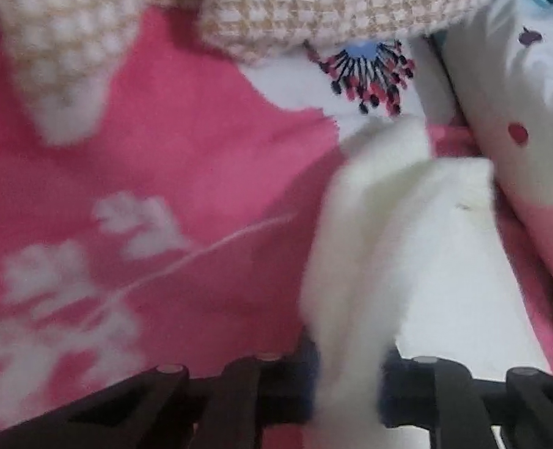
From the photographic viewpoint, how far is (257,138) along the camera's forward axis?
25.8 cm

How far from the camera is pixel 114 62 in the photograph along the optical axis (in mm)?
181

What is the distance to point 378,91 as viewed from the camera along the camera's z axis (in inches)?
13.40

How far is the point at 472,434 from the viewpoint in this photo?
0.068 m

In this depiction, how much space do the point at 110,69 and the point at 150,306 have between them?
0.105 metres

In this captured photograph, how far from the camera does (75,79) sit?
163 millimetres

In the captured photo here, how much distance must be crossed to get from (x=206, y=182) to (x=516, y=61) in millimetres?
261

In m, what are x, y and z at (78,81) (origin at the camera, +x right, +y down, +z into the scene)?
(-0.081, -0.056, 0.165)

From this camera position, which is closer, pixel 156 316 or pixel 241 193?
pixel 156 316

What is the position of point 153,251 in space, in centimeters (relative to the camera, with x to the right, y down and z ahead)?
(-5.6, 1.2, 20.4)

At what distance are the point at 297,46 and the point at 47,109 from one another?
18.5cm

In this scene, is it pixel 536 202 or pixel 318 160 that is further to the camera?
pixel 536 202

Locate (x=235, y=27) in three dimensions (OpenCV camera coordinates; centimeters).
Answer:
(-2.3, -9.8, 21.5)

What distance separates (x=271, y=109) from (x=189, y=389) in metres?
0.205

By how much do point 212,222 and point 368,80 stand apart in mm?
183

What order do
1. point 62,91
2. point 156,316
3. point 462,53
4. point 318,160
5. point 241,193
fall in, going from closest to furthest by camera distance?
point 62,91 → point 156,316 → point 241,193 → point 318,160 → point 462,53

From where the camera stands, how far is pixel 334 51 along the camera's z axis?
31.2 centimetres

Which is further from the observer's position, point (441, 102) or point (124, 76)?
point (441, 102)

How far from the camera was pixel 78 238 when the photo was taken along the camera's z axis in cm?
18.2

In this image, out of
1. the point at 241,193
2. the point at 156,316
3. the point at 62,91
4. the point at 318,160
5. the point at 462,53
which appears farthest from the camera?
the point at 462,53

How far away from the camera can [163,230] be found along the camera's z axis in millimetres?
209

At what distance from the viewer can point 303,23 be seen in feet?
0.746

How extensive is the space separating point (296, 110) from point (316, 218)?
70 millimetres
